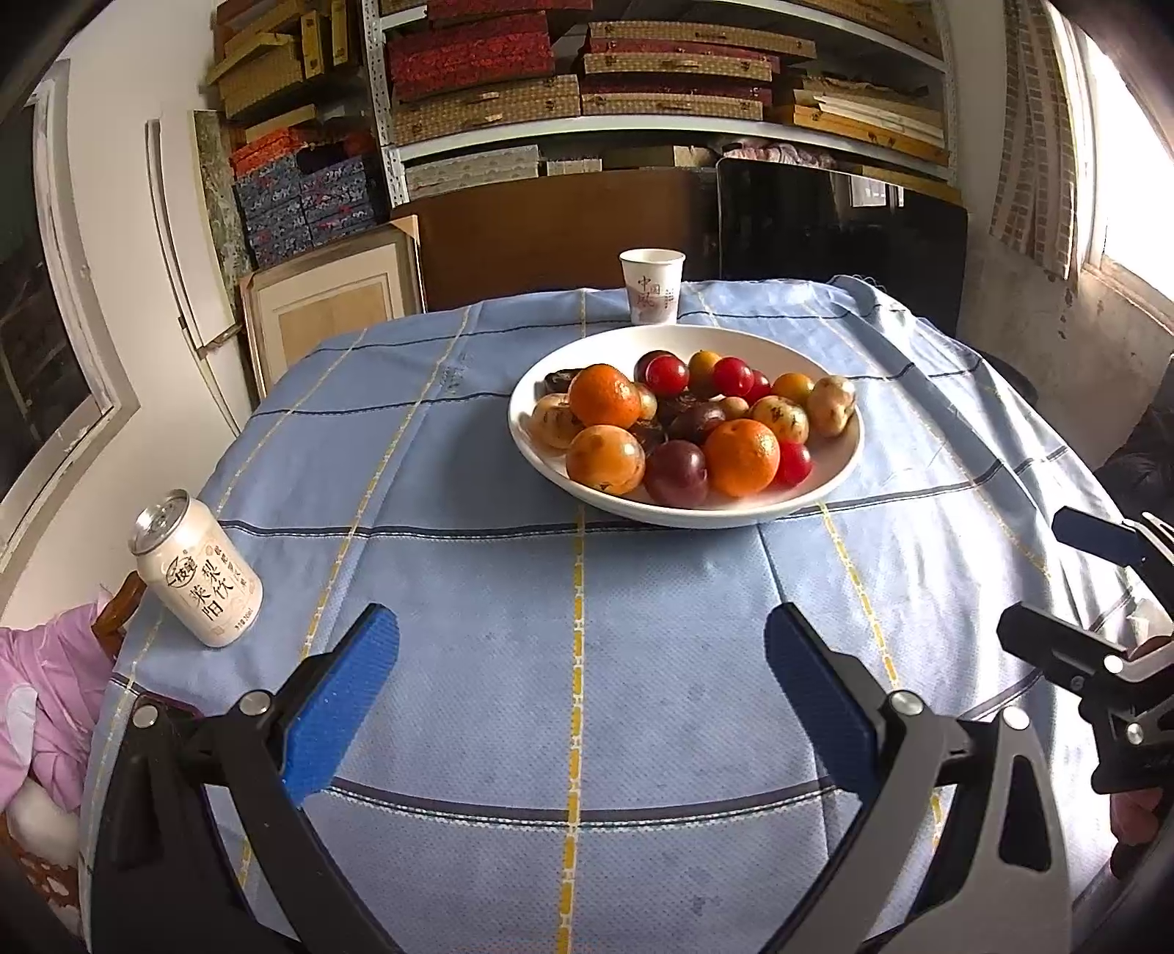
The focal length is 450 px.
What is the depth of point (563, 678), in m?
0.199
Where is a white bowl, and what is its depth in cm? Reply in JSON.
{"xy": [621, 346], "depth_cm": 40.2}
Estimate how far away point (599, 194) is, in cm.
108.3
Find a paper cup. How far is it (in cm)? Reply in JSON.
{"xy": [650, 269], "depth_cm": 43.6}
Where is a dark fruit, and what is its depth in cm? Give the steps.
Pixel: (674, 472)
Edges: (644, 474), (706, 474)
Apparent span = 706 - 644 = 62 px
Actual span: about 3.5 cm
Depth = focal length * actual span / apparent span = 450 * 3.5 / 62 = 25.4 cm
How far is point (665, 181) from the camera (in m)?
1.056
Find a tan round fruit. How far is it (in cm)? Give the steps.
Pixel: (605, 459)
Edges: (571, 444), (644, 472)
Apparent span = sqrt((644 - 571)^2 + (472 - 444)^2) = 78 px
Actual span: about 4.2 cm
Depth = focal length * actual span / apparent span = 450 * 4.2 / 78 = 24.2 cm
